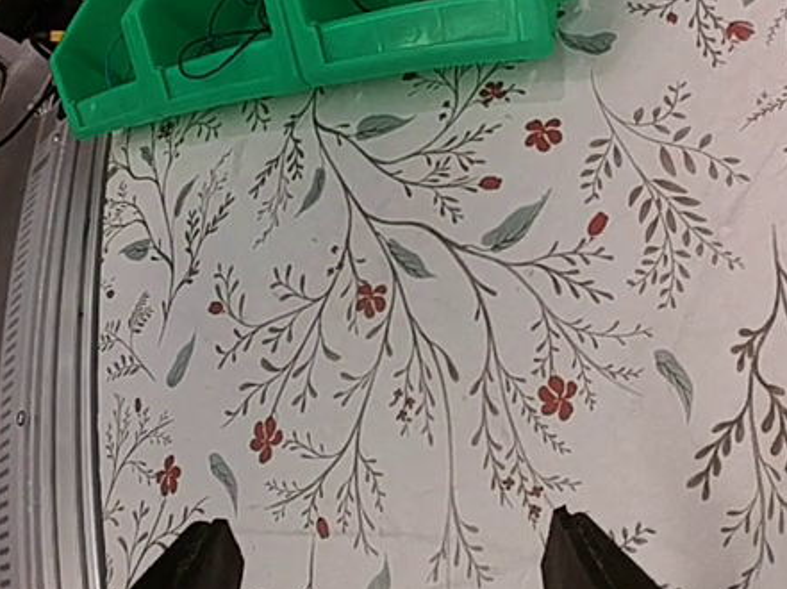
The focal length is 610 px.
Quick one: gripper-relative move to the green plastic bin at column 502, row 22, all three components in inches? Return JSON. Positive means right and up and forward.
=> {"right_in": 1.8, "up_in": 2.7, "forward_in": 6.8}
